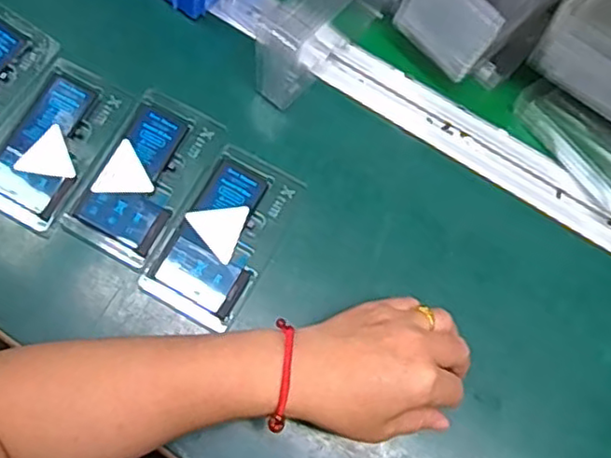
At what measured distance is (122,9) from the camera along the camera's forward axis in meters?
0.52

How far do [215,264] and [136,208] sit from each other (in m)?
0.07

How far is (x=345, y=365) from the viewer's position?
38.4 cm

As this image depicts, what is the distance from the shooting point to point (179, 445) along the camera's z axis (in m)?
0.43

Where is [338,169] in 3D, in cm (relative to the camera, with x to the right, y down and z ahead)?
(2.4, -4.5, 49.8)

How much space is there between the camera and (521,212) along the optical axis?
1.708 feet

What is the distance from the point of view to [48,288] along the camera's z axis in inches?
17.39

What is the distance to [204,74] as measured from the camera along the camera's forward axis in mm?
505

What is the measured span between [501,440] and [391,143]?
23.0cm

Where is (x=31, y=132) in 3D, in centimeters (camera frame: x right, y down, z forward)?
(-20.8, -7.3, 46.7)

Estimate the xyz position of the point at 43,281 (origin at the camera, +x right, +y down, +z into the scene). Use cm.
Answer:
(-18.9, 3.8, 44.3)

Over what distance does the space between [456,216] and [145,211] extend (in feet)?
0.77

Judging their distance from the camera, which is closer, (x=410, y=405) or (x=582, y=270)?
(x=410, y=405)

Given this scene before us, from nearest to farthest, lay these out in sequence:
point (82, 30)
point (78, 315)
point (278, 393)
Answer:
point (278, 393), point (78, 315), point (82, 30)

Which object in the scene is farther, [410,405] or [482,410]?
[482,410]

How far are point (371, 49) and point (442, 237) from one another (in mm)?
167

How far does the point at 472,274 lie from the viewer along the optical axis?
1.620ft

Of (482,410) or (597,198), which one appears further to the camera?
(597,198)

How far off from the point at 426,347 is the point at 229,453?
0.496ft

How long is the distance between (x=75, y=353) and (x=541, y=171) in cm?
37.7

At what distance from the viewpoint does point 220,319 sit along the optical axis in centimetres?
45.0

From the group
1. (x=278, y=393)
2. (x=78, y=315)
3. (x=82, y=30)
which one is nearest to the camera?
(x=278, y=393)

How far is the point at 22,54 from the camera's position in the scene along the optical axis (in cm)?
48.3
